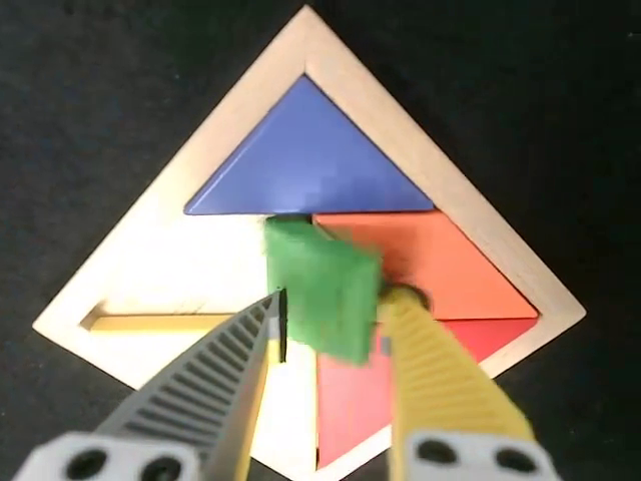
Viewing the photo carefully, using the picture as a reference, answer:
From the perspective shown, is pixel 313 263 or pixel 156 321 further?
pixel 156 321

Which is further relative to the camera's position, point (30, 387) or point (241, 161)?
point (30, 387)

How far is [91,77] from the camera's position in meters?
0.105

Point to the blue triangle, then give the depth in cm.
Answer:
(306, 154), 11.4 cm

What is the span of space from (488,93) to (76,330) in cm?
13.1

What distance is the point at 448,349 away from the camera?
0.101m

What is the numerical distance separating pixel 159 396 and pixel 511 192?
9.9 cm

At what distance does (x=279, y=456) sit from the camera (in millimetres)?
169

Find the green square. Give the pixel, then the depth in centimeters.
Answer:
(324, 288), 11.5 centimeters

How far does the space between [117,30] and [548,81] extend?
0.100 meters

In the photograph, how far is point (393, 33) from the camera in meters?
0.103

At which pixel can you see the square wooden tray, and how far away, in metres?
[440,179], 0.117 metres

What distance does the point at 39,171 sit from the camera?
4.56 inches

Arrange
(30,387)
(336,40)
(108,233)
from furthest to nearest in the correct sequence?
1. (30,387)
2. (108,233)
3. (336,40)

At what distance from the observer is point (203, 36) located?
0.335 ft

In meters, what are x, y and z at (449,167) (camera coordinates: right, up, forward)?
(0.035, 0.017, 0.116)

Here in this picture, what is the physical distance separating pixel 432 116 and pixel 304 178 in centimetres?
3.5

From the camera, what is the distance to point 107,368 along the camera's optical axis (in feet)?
0.473

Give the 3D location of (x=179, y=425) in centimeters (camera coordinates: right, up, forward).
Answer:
(-2.3, -3.3, 8.0)

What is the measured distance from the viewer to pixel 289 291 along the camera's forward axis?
12.1cm

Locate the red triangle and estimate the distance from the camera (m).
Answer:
(357, 400), 0.155 m
